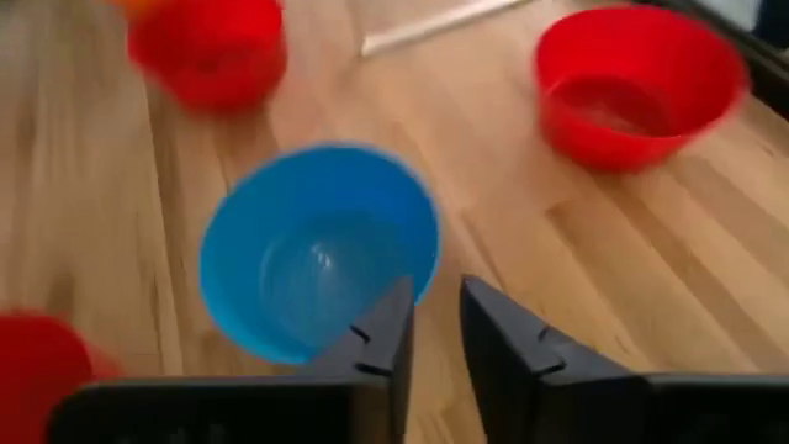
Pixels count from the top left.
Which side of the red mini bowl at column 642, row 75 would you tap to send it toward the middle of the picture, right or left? right
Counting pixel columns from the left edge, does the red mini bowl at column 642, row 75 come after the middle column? yes
